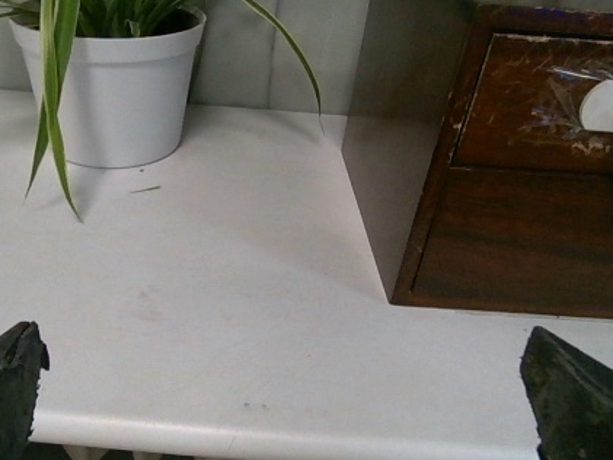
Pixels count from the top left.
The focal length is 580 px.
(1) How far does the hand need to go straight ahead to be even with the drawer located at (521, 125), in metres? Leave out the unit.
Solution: 0.239
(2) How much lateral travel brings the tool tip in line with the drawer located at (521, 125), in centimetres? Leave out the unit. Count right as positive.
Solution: 16.2
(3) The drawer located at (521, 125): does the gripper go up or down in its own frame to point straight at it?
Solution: down
